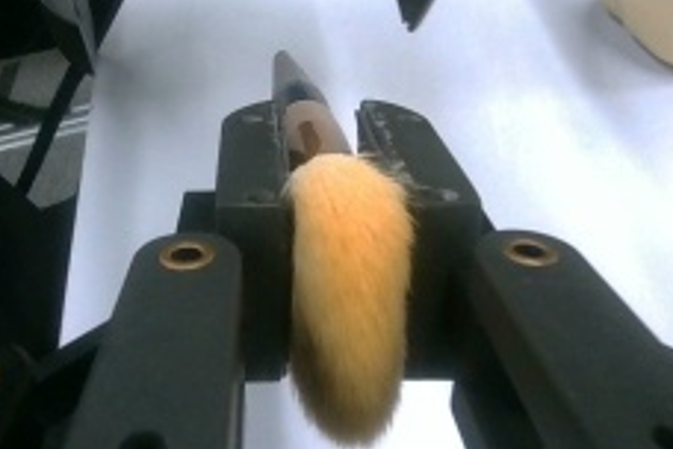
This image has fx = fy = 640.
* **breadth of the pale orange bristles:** 1.3 cm
